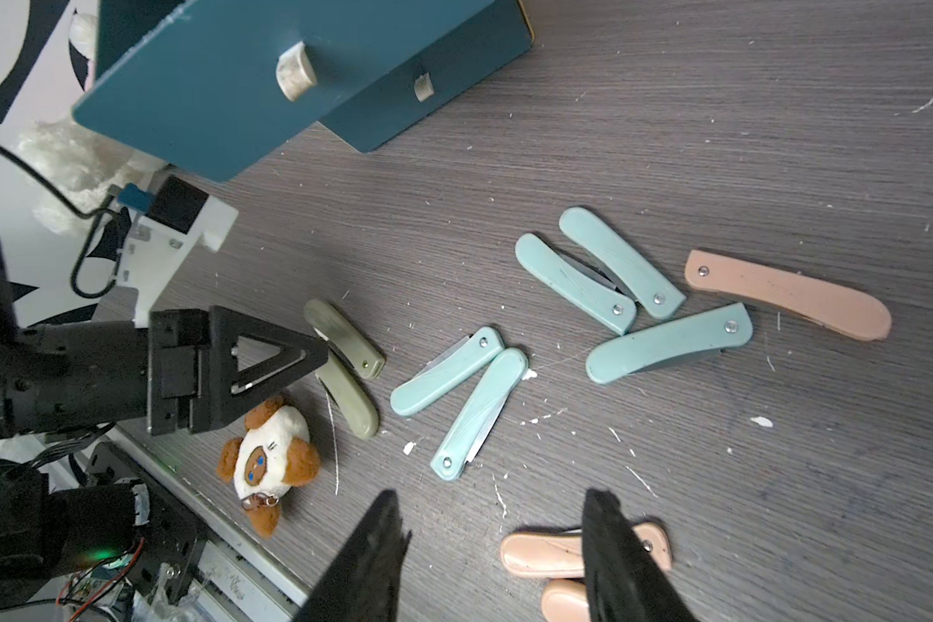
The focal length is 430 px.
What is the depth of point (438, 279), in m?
0.349
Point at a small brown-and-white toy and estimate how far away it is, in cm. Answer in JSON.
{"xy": [271, 460], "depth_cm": 32.3}
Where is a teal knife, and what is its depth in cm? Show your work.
Location: (479, 415)
Edges: (441, 478), (518, 350)
Size in pixels = √((518 − 441)² + (478 − 350)²) = 149 px
Physical size ≈ 9.9 cm
Depth = focal length × physical size / size in pixels = 430 × 9.9 / 149 = 28.6 cm
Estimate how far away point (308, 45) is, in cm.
18.6
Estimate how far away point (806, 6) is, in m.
0.280
